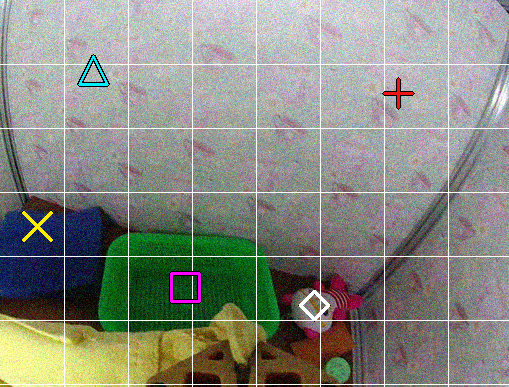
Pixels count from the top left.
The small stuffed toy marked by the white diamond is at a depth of 591 mm.
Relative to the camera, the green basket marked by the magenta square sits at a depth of 618 mm.
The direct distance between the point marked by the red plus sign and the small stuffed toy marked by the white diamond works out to 492 mm.
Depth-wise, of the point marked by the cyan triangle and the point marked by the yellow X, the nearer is the point marked by the cyan triangle.
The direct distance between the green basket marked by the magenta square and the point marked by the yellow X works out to 433 mm.
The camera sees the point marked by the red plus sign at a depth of 393 mm.
